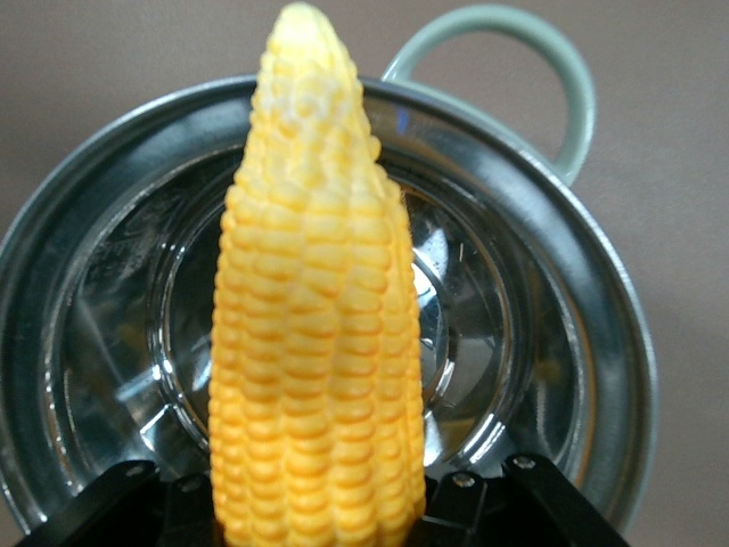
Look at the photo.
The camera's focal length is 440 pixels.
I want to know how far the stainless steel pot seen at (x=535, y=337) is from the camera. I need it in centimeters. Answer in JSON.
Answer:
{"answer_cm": 17.3}
